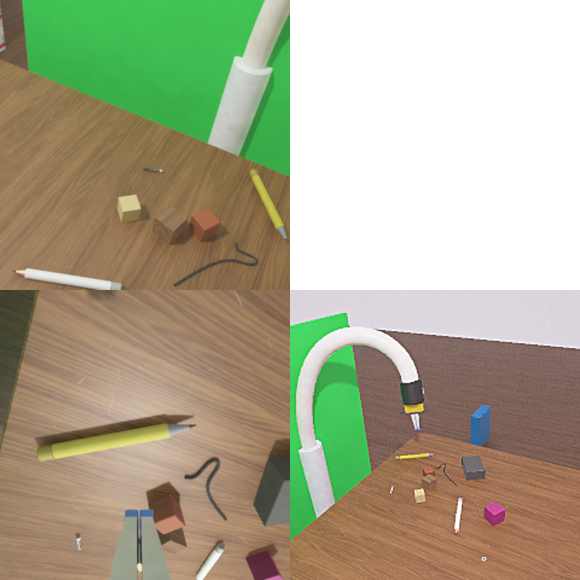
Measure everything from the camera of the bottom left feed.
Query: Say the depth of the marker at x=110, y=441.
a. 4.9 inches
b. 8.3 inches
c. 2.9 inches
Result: b.
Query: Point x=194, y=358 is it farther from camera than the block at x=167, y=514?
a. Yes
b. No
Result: b.
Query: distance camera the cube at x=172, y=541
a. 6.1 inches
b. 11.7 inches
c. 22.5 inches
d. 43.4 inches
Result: b.
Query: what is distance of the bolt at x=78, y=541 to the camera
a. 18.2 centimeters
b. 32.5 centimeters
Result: b.
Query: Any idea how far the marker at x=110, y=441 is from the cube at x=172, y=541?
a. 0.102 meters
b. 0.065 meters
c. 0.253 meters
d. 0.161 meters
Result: d.
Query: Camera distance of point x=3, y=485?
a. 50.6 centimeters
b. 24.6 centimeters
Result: b.
